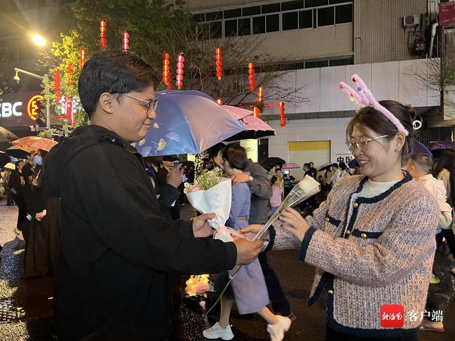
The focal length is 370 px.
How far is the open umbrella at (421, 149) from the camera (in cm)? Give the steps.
Edge pixels: (411, 152), (432, 154)
True size ≈ 31.8 cm
Size in the image = √((432 - 411)² + (154 - 152)²) = 21 px
Depth = focal length · true size / size in the image = 370 · 31.8 / 21 = 560.3 cm
